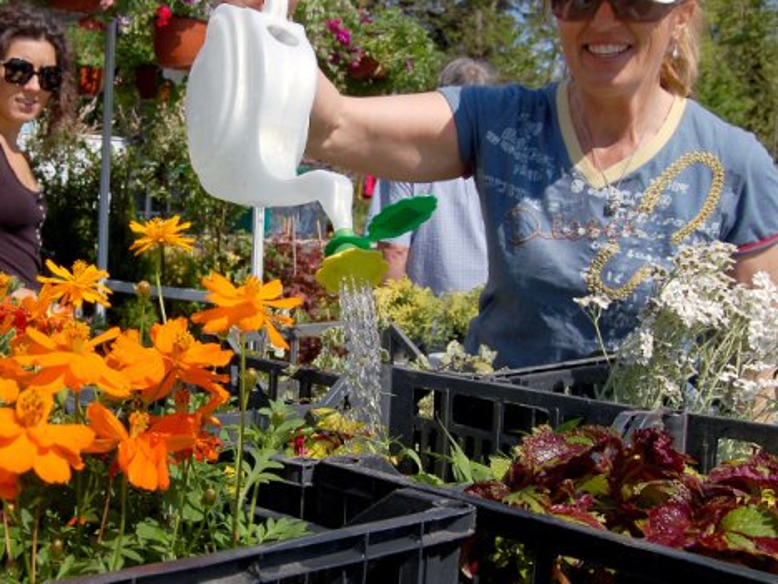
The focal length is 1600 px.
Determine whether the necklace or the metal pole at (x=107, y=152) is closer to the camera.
The necklace
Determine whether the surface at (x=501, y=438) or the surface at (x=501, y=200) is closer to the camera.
The surface at (x=501, y=438)
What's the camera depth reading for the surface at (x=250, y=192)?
Around 1.70 m
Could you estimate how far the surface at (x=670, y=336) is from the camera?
Around 1.91 m
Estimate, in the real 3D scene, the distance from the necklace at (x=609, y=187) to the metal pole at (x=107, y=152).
Around 2.93 m
